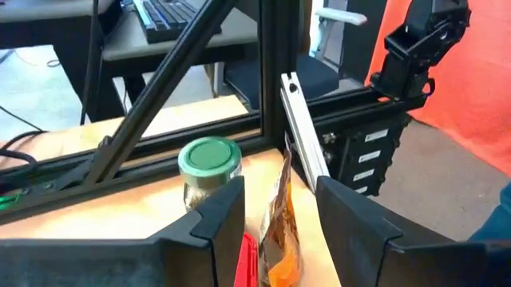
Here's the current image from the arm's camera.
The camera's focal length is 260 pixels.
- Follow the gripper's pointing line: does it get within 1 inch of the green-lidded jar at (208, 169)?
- no
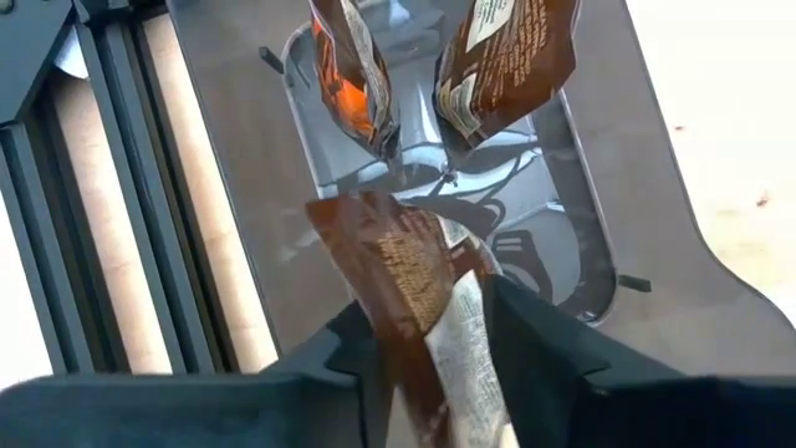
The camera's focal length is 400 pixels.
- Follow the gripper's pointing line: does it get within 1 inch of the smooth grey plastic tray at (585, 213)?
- no
